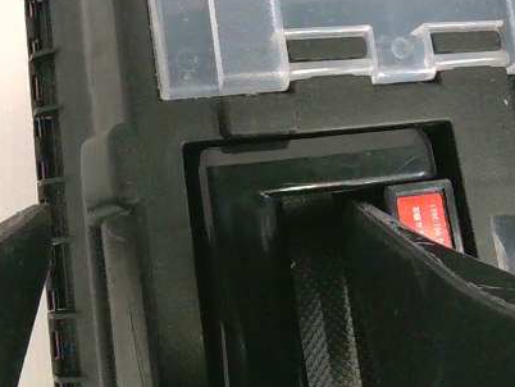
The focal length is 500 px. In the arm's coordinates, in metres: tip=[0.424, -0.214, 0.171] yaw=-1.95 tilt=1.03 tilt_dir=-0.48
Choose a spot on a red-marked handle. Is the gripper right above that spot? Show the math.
Red-marked handle: pixel (253, 296)
Where the gripper would land: (196, 218)
Gap right in the picture ≈ 0.012 m
Gap up in the picture ≈ -0.021 m
Picture right, in the arm's axes = (cos(yaw), sin(yaw)) = (cos(-1.95), sin(-1.95)) = (-0.370, -0.929)
Picture up, in the arm's axes = (-sin(yaw), cos(yaw)) = (0.929, -0.370)
Move = gap right · picture right + gap up · picture up = 0.012 · (-0.370, -0.929) + (-0.021) · (0.929, -0.370) = (-0.024, -0.003) m
Target = tip + move = (0.424, -0.214) + (-0.024, -0.003) = (0.400, -0.217) m
Distance to move = √((-0.024)² + (-0.003)²) = 0.024 m
Lined up (within 0.02 m)? 0.024 ≥ 0.02, so no
